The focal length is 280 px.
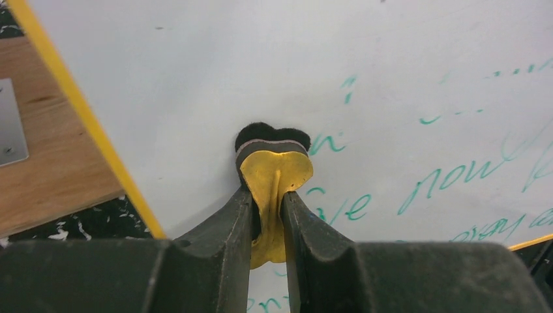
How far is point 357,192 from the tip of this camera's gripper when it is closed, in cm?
5.9

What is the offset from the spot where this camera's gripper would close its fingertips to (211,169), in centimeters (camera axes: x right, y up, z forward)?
(-2.7, 1.3, -0.9)

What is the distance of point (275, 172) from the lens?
0.409ft

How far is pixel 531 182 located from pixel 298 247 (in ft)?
0.718

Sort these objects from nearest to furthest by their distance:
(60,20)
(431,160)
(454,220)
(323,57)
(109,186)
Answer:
(60,20), (323,57), (431,160), (454,220), (109,186)

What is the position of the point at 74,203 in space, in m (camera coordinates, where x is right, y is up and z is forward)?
(-0.174, -0.039, 0.245)

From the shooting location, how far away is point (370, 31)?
12.5 cm

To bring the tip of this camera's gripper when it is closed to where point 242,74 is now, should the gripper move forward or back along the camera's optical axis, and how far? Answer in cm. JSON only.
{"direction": "back", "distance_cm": 2.7}

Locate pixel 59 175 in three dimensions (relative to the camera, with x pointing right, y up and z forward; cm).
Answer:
(-19.4, -1.4, 25.4)

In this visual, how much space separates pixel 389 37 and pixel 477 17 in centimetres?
4.5

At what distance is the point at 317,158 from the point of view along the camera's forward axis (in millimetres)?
152

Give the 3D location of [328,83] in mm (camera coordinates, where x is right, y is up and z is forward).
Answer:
(27, 35, 132)

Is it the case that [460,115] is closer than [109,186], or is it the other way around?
[460,115]

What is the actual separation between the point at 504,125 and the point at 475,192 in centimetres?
5.2

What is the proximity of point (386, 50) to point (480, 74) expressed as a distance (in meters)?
0.059

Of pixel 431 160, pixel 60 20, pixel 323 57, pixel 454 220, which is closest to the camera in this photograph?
pixel 60 20

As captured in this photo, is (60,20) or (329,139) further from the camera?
(329,139)

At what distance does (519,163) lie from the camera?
19.0 centimetres

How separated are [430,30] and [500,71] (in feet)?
0.173

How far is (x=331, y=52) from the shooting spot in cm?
12.5

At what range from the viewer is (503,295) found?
0.098 ft

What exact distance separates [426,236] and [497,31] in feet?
0.462

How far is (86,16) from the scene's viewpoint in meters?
0.100

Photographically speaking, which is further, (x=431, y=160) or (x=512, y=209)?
(x=512, y=209)

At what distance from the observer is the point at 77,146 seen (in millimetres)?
269

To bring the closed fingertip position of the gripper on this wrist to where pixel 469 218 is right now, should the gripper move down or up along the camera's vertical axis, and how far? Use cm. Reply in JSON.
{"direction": "down", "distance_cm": 2.7}

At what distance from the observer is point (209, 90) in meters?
0.123
